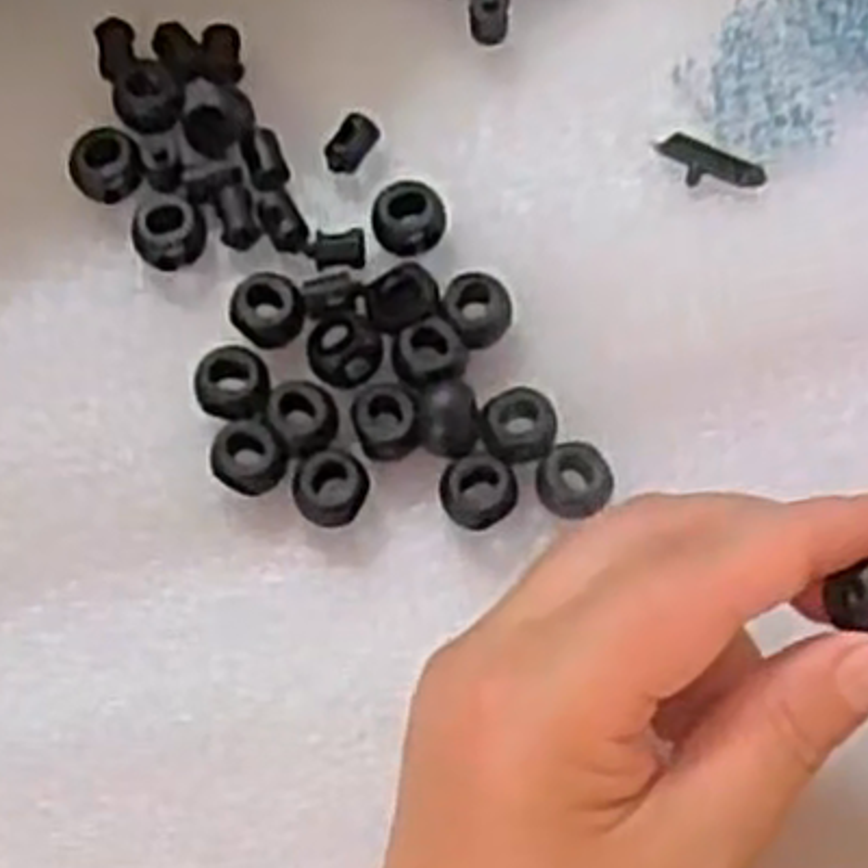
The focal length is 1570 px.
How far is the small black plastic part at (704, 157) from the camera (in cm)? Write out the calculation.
Endpoints: (656, 145), (760, 187)
True size ≈ 2.8 cm
Apparent size = √((760 − 656)² + (187 − 145)²) = 112 px
Depth = focal length × true size ÷ apparent size = 1570 × 2.8 ÷ 112 = 39.2 cm
